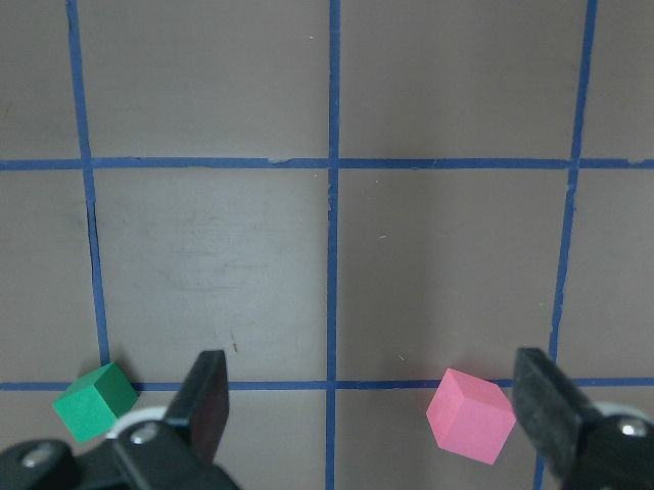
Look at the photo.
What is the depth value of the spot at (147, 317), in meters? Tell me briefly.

The estimated depth of the spot at (147, 317) from the camera is 0.497 m.

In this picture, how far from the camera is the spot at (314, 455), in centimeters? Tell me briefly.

Measured from the camera, the spot at (314, 455) is 53.4 cm away.

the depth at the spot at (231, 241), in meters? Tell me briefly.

The spot at (231, 241) is at a depth of 0.482 m.

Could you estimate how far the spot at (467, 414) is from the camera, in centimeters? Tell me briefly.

The distance from the camera to the spot at (467, 414) is 45.6 cm.

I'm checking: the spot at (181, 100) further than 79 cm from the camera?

No.

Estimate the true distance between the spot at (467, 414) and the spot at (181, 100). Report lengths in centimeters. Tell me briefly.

The straight-line distance between the spot at (467, 414) and the spot at (181, 100) is 40.5 cm.

